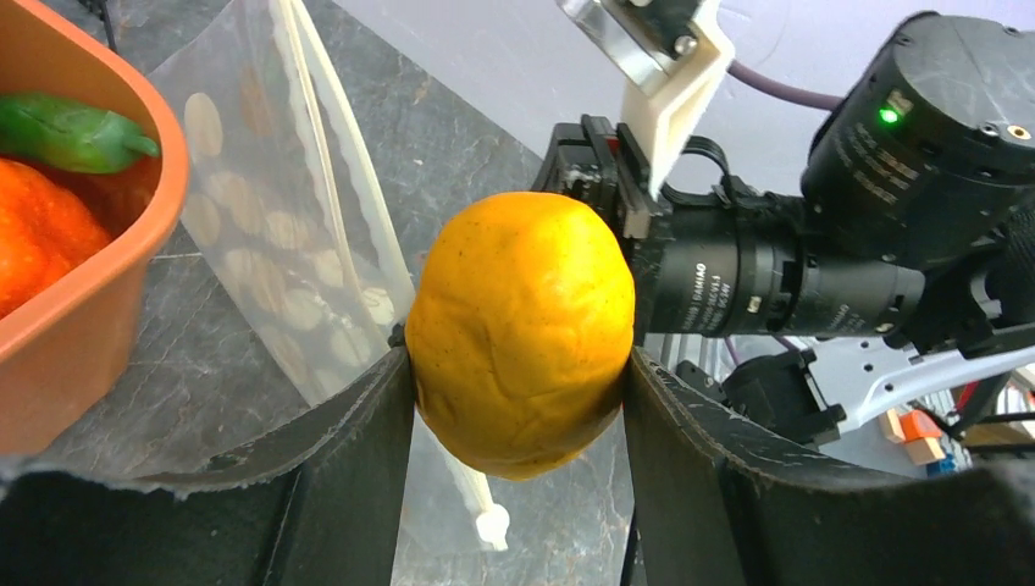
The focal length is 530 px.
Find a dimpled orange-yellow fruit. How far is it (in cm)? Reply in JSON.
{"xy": [519, 322], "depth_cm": 11.1}
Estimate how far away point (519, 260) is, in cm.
11.3
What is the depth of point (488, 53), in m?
0.63
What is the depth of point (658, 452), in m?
0.10
